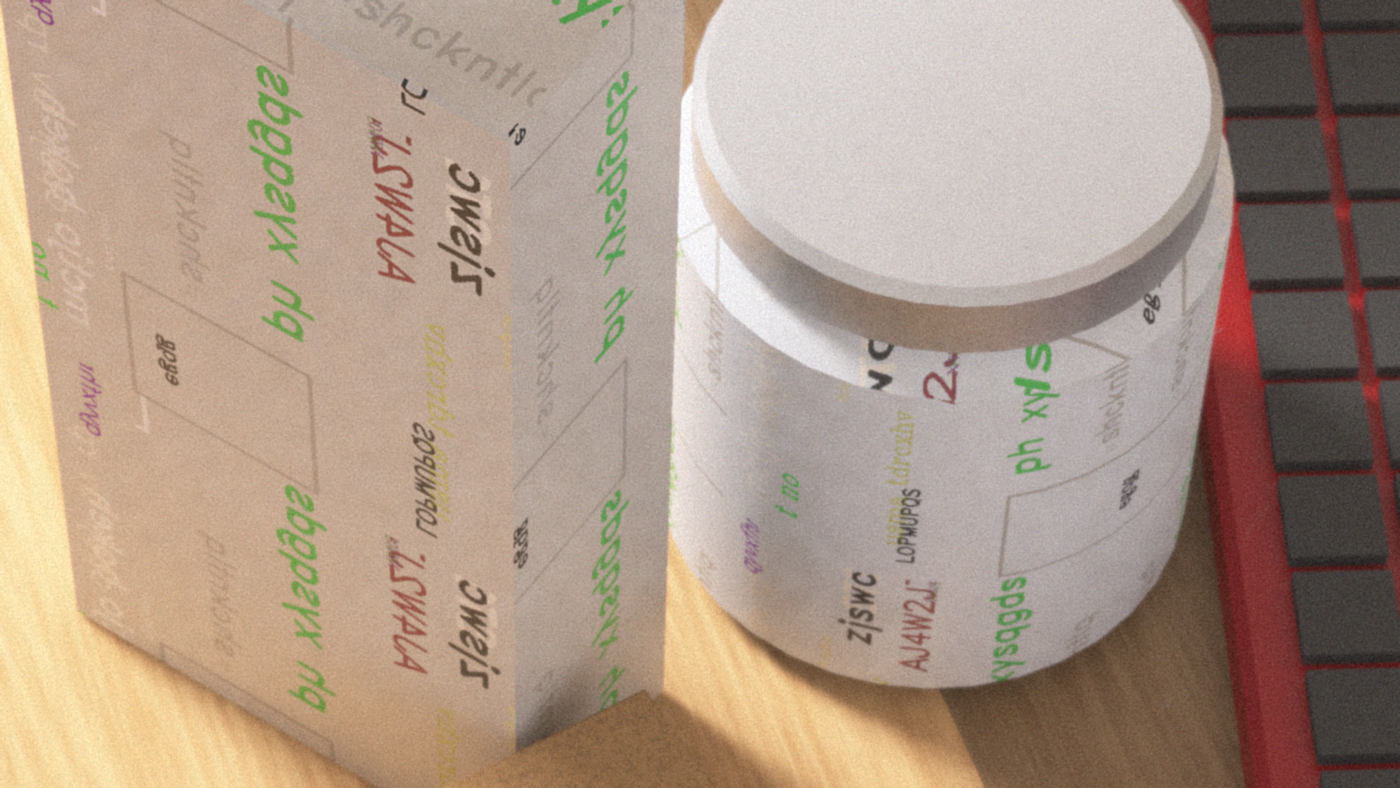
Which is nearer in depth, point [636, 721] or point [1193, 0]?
Point [636, 721].
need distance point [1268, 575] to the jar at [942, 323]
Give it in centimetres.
About 10.2cm.
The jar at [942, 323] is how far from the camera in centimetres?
About 75.6cm.
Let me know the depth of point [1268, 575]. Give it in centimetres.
About 83.1cm.
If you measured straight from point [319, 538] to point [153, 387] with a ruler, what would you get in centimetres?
About 3.3cm.
